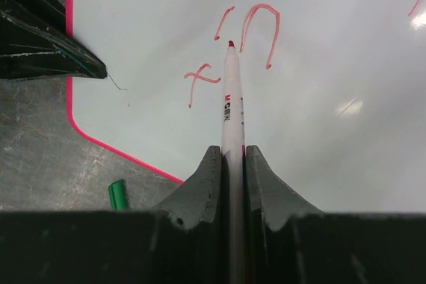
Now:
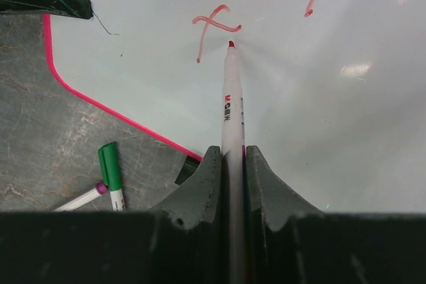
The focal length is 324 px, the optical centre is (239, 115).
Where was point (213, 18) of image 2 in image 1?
[199, 73]
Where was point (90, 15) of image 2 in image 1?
[105, 75]
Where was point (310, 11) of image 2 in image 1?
[269, 65]
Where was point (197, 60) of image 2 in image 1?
[189, 106]
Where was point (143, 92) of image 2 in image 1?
[146, 134]
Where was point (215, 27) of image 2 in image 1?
[201, 80]
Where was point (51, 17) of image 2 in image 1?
[74, 78]
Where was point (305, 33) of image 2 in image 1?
[268, 81]
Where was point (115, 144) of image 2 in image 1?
[122, 181]
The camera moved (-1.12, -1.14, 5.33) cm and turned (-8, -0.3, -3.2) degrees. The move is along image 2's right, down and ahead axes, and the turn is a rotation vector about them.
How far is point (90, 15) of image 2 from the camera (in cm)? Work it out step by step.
Same point in image 1: (105, 75)
Lens distortion: small
Corrected for the turn = (105, 75) rotated by (8, 0.3, 3.2) degrees = (107, 20)
Parallax in x = 107 - 90 = 17 px
Pixels from centre = 107 - 239 = -132 px
Depth = (focal length * move right - pixels from centre * move ahead) / parallax = (324 * (-1.12) - (-132) * 5.33) / 17 = (-362.88 - (-703.56)) / 17 = 340.68 / 17 = 20.0 cm
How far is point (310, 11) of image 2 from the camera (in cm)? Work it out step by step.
Same point in image 1: (269, 65)
Lens distortion: small
Corrected for the turn = (269, 65) rotated by (8, 0.3, 3.2) degrees = (276, 19)
Parallax in x = 276 - 310 = -34 px
Pixels from centre = 276 - 239 = 37 px
Depth = (focal length * move right - pixels from centre * move ahead) / parallax = (324 * (-1.12) - 37 * 5.33) / (-34) = (-362.88 - 197.21) / (-34) = -560.09 / (-34) = 16.5 cm
